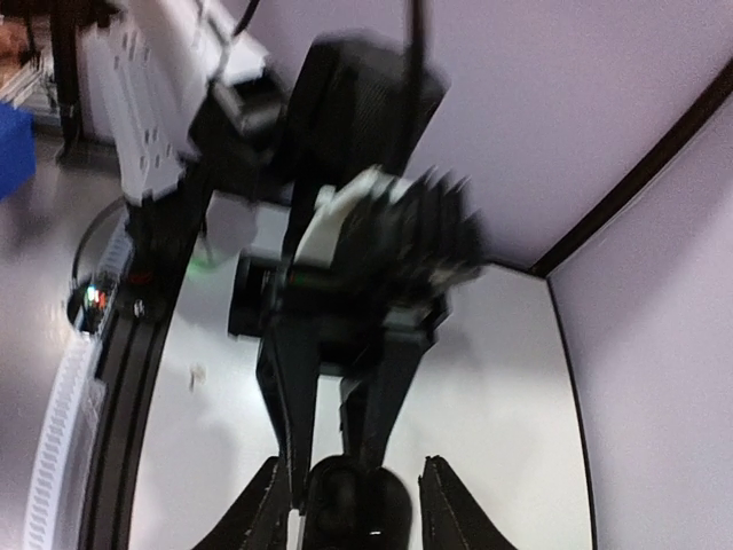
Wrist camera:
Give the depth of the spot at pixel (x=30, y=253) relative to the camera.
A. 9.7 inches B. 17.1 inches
B
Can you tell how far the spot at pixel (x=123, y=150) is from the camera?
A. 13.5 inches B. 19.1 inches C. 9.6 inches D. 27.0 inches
A
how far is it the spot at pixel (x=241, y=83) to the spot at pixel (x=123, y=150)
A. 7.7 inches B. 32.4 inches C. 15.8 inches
A
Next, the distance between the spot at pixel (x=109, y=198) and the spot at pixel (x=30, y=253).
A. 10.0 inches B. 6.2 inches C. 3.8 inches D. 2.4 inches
B
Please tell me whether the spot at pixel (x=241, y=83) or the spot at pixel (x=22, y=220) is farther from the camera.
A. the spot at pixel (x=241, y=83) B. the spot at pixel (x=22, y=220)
B
